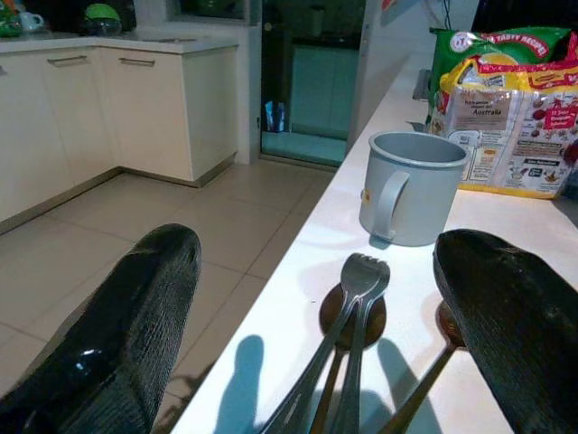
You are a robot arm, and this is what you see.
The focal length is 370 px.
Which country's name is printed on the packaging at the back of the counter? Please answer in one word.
Australia
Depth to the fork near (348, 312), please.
22.9 centimetres
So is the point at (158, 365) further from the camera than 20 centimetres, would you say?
Nope
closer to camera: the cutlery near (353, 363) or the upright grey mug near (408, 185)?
The cutlery
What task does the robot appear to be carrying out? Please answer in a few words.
Picking up or arranging cutlery
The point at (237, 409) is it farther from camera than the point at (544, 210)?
Nope
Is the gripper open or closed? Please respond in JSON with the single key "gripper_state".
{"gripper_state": "open"}
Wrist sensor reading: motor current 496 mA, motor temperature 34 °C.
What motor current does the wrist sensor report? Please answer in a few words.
496 mA
